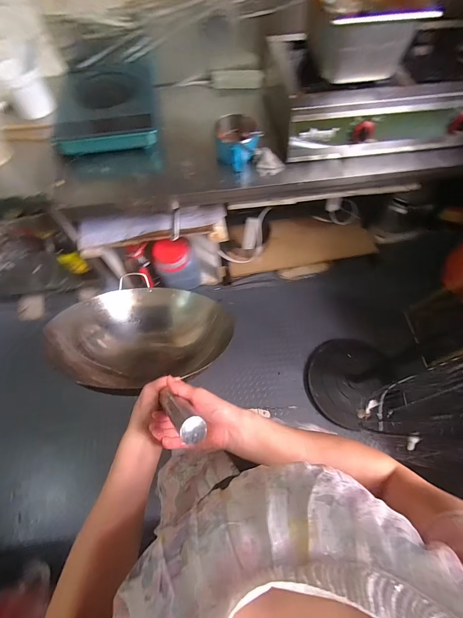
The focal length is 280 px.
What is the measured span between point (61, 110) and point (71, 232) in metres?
0.43

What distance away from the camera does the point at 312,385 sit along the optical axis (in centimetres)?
129.8

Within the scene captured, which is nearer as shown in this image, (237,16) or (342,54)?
(342,54)

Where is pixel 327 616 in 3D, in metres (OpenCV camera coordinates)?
(0.055, 0.177, 0.164)

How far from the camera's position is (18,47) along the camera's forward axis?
2.848 feet

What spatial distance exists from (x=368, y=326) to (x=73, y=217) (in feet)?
4.68

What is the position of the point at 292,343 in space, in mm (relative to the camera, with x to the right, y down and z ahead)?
(317, 181, 1483)

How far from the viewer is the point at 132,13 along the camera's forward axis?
97.6 cm

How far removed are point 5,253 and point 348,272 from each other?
183.6cm

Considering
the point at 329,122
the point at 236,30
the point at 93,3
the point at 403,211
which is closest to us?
the point at 329,122

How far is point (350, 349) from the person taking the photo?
1335 millimetres

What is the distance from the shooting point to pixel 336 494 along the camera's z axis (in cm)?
23.8

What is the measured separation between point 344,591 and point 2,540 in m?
1.43

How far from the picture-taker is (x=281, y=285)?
62.06 inches

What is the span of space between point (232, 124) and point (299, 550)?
1.01m

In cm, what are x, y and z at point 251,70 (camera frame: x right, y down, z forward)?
(7.8, -90.4, 108.0)

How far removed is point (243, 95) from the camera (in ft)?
3.71

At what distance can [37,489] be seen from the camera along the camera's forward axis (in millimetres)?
1134

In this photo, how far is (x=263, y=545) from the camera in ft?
0.71

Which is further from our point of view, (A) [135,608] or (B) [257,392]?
(B) [257,392]

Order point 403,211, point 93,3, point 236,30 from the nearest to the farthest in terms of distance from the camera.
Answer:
point 93,3 → point 236,30 → point 403,211

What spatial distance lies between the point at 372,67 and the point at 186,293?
77.5cm

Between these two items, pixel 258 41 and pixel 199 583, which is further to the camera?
pixel 258 41
